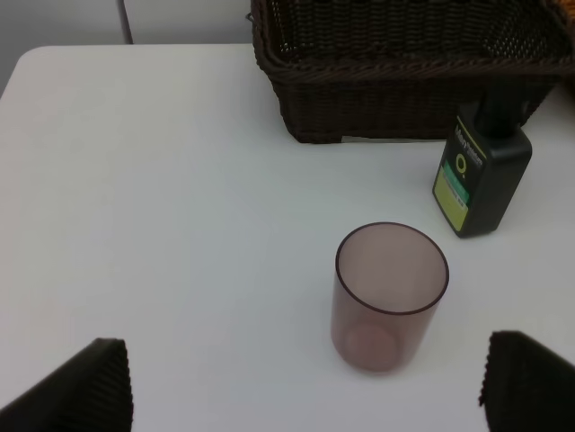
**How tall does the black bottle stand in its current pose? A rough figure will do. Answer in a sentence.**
As it sits, the black bottle is 135 mm tall.

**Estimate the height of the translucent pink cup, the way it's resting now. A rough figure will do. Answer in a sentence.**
In this pose, the height of the translucent pink cup is 90 mm.

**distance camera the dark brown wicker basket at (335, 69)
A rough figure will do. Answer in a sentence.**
Seen from the camera, the dark brown wicker basket at (335, 69) lies at a depth of 448 mm.

